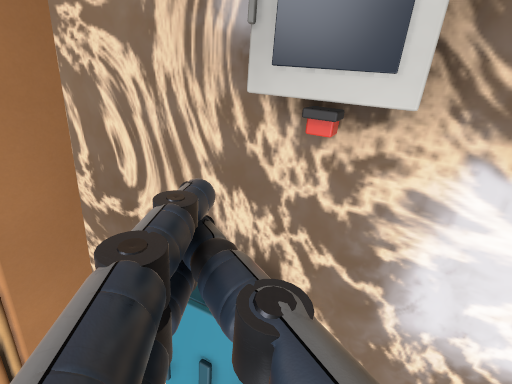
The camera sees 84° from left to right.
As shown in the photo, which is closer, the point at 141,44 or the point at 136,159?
the point at 141,44

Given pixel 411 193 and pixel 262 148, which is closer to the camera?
pixel 411 193

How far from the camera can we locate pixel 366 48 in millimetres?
189

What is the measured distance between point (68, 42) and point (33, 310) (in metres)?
0.774

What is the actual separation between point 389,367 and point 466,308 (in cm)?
11.4

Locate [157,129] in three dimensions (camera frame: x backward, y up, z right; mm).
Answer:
(-369, 81, -127)

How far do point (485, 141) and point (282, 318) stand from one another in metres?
0.241

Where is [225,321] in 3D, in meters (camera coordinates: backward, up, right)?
(-0.076, -0.035, -0.008)

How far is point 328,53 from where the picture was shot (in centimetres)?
20.0

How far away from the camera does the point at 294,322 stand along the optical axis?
0.066 meters

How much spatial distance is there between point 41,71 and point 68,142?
0.597 feet

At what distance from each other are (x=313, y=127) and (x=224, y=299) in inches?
7.01

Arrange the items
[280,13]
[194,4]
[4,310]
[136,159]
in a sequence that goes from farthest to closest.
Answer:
[4,310] > [136,159] > [194,4] > [280,13]

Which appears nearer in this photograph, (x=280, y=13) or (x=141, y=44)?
(x=280, y=13)

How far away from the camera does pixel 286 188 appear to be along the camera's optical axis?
1.020ft

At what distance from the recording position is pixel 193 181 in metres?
0.123

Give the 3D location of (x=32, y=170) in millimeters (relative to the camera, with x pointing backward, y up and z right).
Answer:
(-720, 54, -564)

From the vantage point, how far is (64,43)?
15.68 inches

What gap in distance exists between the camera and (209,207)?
121 mm

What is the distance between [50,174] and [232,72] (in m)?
0.703

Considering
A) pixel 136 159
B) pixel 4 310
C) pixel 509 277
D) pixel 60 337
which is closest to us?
pixel 60 337

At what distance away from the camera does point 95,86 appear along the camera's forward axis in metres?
0.396

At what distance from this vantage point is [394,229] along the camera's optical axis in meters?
0.272
